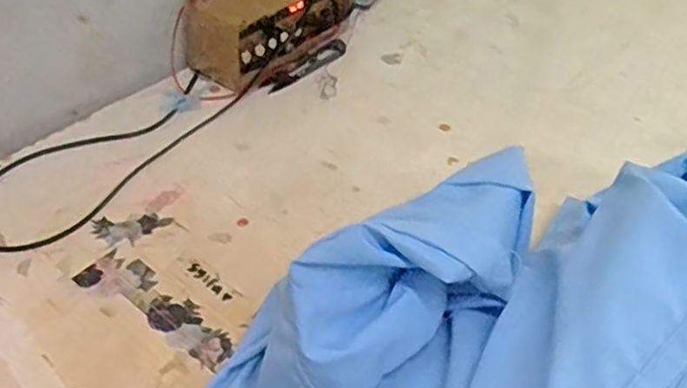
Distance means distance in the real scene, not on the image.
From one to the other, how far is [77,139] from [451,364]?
41.4 centimetres

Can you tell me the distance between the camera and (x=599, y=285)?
1.028 feet

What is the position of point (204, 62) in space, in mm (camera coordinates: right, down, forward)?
(-143, -135, 675)

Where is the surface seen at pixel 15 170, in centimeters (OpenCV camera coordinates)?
(-28.0, -2.0, 55.9)

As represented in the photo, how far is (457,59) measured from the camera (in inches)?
28.27

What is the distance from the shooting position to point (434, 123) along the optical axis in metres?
0.637

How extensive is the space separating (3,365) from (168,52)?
0.355m

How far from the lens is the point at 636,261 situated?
0.310 metres

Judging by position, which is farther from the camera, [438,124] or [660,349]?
[438,124]

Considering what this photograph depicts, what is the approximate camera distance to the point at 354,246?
0.330 m

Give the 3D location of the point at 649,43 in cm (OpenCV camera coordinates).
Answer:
(33.7, -16.5, 74.0)

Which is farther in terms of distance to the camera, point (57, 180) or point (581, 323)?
point (57, 180)

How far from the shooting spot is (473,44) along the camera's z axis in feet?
2.421

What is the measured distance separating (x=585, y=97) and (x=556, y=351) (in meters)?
0.426

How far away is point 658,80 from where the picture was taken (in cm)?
68.6

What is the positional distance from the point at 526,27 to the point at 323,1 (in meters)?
0.237

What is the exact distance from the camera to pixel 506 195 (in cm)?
36.0

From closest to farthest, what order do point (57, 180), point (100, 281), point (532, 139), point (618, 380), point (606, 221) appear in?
point (618, 380) → point (606, 221) → point (100, 281) → point (57, 180) → point (532, 139)

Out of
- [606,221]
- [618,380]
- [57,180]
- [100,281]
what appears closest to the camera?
[618,380]

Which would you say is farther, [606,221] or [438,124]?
[438,124]

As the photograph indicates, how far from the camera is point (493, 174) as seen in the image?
37.3 centimetres

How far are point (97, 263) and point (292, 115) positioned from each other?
9.14 inches

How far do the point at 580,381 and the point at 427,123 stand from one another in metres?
0.379
